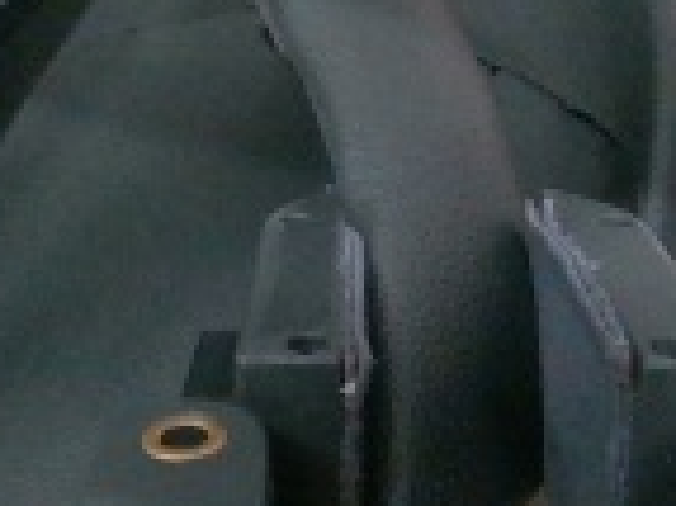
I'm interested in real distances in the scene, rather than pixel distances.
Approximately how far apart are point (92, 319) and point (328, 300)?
10.2 cm

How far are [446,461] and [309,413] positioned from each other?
1.9 centimetres

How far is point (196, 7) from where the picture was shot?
0.199 m

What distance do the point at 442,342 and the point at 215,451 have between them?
0.028 metres

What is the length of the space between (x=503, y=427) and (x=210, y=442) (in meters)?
0.032

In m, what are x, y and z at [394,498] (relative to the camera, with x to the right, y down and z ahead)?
(0.005, 0.020, 0.086)

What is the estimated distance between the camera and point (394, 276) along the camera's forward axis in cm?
9.2

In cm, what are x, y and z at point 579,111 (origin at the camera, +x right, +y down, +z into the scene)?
(3.9, -2.3, 16.5)

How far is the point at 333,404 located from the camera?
0.243 ft

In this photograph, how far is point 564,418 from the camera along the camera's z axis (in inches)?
3.39

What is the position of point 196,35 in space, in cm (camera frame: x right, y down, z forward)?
(-2.7, -4.2, 19.6)

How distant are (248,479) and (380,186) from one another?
3.8 centimetres

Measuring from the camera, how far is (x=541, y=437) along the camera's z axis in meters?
0.094

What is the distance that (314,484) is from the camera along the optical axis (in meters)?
0.075

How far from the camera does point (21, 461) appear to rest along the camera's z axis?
0.167 meters

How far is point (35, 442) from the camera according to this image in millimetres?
168

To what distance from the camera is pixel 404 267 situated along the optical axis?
0.304 ft
